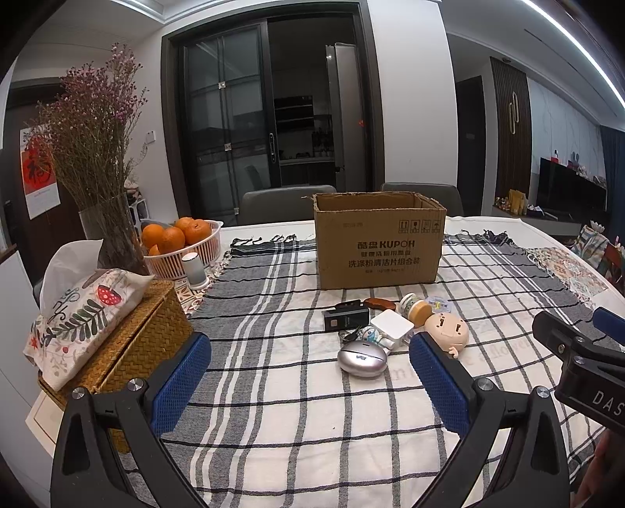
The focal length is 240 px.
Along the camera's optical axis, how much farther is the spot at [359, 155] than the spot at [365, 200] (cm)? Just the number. 117.2
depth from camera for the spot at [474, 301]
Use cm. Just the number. 36.8
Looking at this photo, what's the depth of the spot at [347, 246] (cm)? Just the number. 39.9
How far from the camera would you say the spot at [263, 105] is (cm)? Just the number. 139.0
